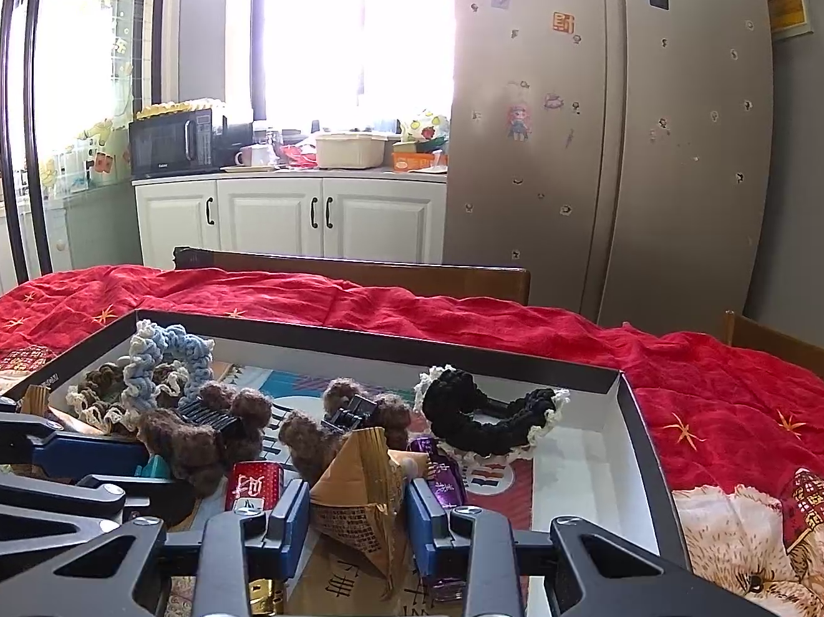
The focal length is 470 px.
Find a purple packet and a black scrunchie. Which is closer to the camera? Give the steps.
Purple packet: pixel (453, 485), depth ≈ 18.6 cm
Black scrunchie: pixel (450, 403), depth ≈ 20.7 cm
Compare the depths: 18.6 < 20.7
Closer to the camera: purple packet
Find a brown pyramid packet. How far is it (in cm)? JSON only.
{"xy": [356, 498], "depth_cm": 13.2}
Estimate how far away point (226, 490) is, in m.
0.20
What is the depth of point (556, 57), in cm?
85.3
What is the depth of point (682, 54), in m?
0.72
